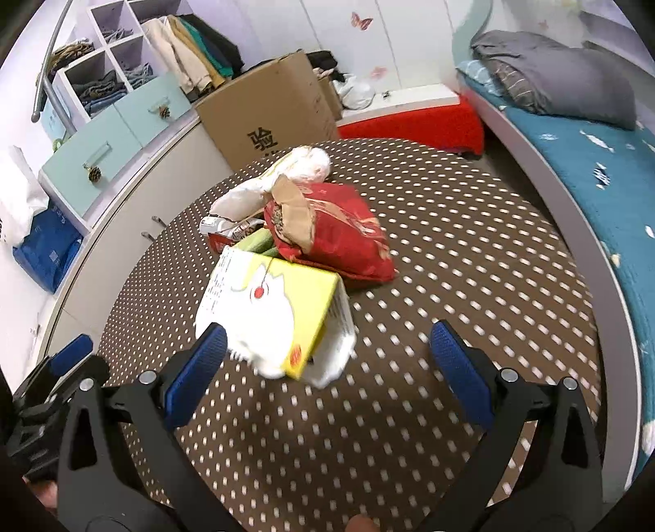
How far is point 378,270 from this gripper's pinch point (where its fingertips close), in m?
0.051

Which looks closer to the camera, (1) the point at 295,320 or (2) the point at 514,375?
(2) the point at 514,375

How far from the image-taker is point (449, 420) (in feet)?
0.325

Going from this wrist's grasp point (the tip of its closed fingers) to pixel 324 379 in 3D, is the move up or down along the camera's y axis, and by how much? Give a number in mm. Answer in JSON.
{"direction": "down", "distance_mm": 39}

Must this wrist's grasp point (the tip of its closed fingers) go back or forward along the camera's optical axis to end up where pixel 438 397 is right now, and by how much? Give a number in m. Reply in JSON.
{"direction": "back", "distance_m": 0.020}

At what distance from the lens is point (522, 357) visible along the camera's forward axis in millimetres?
101

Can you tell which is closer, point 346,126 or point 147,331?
point 147,331

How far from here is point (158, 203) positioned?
70.4 centimetres

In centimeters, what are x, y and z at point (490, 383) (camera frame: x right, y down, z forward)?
(5.3, 4.3, 6.2)

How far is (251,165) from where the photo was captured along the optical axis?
0.365 metres

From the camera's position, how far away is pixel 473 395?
6.6 cm

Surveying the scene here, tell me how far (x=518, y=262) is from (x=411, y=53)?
5.072 feet

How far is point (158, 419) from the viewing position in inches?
1.80

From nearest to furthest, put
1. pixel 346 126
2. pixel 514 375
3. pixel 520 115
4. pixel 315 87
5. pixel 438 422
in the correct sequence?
pixel 514 375 < pixel 438 422 < pixel 520 115 < pixel 315 87 < pixel 346 126

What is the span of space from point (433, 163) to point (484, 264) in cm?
12.4

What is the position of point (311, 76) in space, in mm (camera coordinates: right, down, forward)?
(-78, -778, 917)

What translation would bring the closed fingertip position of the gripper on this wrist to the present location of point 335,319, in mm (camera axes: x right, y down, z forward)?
(3, 1, 7)

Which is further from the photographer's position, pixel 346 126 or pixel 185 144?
pixel 346 126

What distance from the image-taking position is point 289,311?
4.78 inches

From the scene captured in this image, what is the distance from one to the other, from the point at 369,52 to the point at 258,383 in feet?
5.285

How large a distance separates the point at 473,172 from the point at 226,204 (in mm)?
239

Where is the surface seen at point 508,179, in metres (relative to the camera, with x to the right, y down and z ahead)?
(0.956, -0.390, 1.053)

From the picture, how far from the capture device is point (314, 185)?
19.1 centimetres

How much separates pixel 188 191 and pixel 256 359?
91.5 centimetres

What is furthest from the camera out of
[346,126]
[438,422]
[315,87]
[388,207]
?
[346,126]

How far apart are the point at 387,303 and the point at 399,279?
1.9 centimetres

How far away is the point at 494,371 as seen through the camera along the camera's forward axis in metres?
0.067
